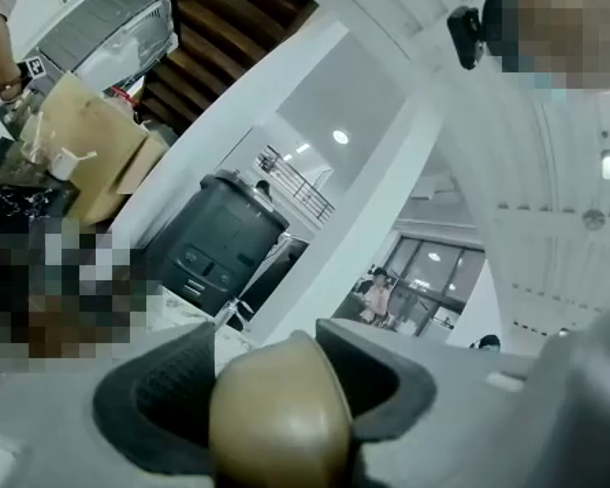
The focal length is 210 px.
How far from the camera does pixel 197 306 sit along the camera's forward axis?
1.024 m

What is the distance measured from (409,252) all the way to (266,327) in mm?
7431

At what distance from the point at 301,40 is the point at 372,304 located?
8.863 feet

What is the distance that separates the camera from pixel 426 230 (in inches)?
256.20

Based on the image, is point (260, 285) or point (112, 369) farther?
point (260, 285)

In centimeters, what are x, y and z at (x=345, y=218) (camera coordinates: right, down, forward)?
(20.7, -13.0, 105.3)

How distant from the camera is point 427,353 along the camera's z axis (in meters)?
0.072

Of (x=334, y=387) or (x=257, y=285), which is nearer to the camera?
(x=334, y=387)

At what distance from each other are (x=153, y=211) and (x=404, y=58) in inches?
73.08

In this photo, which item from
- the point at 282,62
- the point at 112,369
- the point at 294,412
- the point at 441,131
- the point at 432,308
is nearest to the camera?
the point at 112,369

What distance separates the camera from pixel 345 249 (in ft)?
3.163

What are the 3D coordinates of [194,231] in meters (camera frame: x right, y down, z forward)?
(-0.555, -0.057, 0.948)

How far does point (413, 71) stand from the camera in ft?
3.639

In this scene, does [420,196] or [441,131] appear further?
[420,196]

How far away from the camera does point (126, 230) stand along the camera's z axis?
715 mm

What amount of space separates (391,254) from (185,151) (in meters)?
7.999

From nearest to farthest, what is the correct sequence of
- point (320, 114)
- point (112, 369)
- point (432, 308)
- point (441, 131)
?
point (112, 369), point (441, 131), point (320, 114), point (432, 308)

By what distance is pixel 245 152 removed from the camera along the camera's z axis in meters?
2.113

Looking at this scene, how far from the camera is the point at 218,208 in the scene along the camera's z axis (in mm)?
978

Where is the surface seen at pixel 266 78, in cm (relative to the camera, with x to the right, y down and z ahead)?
(-17.6, -87.3, 87.9)

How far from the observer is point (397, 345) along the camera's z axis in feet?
0.267

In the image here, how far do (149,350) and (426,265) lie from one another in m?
7.611

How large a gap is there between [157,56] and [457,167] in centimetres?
264.2
